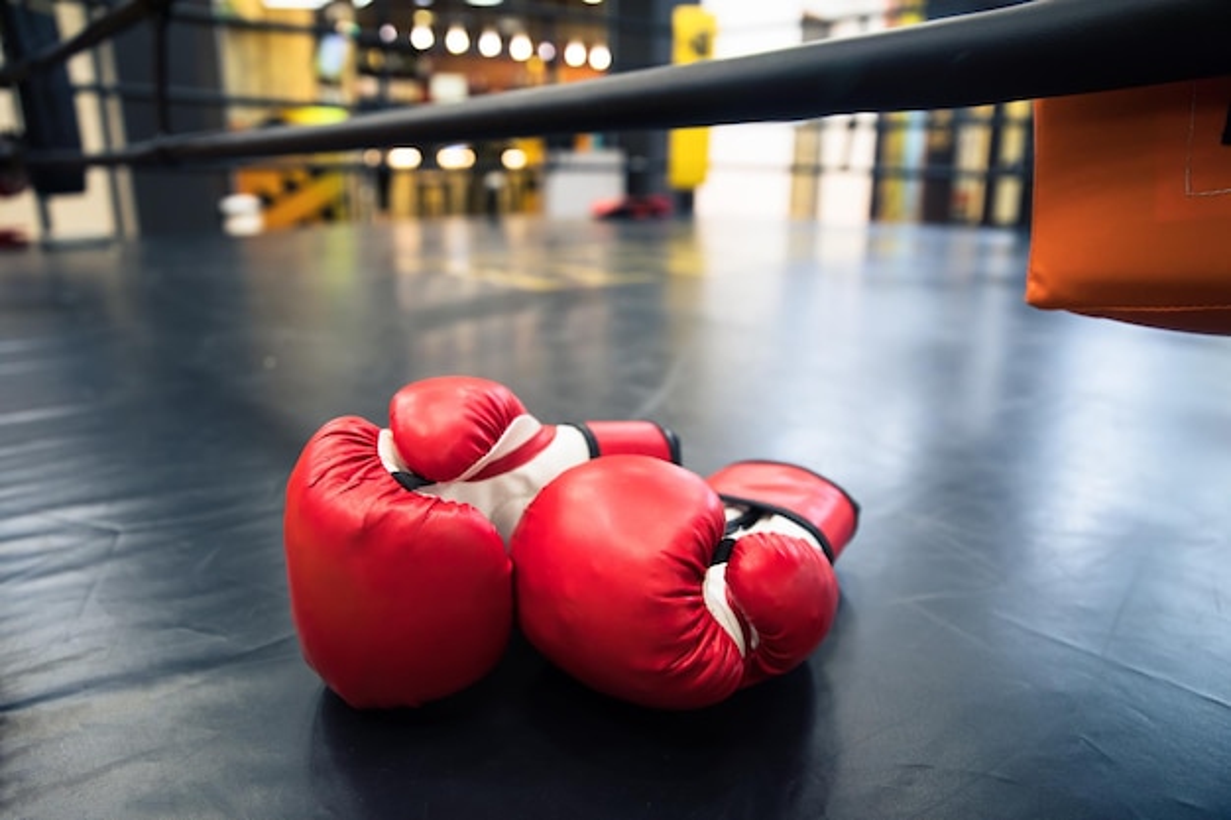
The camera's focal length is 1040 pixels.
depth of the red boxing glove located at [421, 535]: 0.566m
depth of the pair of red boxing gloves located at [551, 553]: 0.605m
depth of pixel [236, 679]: 0.650m
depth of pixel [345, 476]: 0.584m
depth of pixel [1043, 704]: 0.631m
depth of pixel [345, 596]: 0.576m
